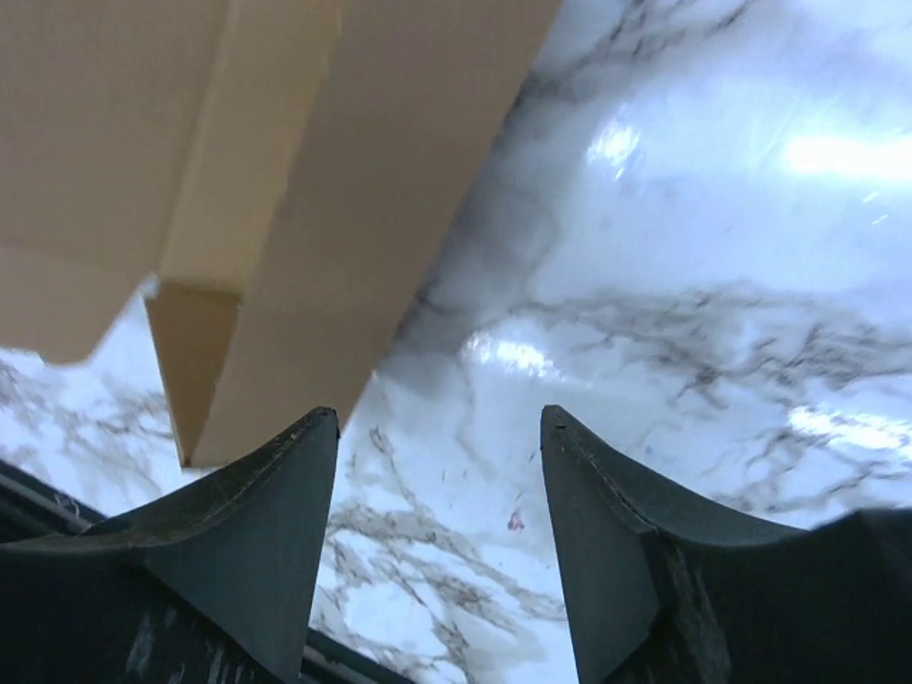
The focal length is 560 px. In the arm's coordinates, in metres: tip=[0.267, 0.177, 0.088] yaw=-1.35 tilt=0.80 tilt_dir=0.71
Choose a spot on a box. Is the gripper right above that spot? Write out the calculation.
Box: at (271, 156)
Where the gripper would land: (527, 364)
Error right in the image ≈ -0.097 m
Error up in the image ≈ 0.080 m
Image right, in the arm's axes = (cos(yaw), sin(yaw)) = (cos(-1.35), sin(-1.35)) = (0.219, -0.976)
Image up, in the arm's axes = (-sin(yaw), cos(yaw)) = (0.976, 0.219)
Move = error right × image right + error up × image up = -0.097 × (0.219, -0.976) + 0.080 × (0.976, 0.219) = (0.057, 0.112) m
New position = tip + move = (0.267, 0.177) + (0.057, 0.112) = (0.324, 0.289) m
Length of the move = √(0.057² + 0.112²) = 0.126 m
Lined up (within 0.02 m)? 0.126 ≥ 0.02, so no
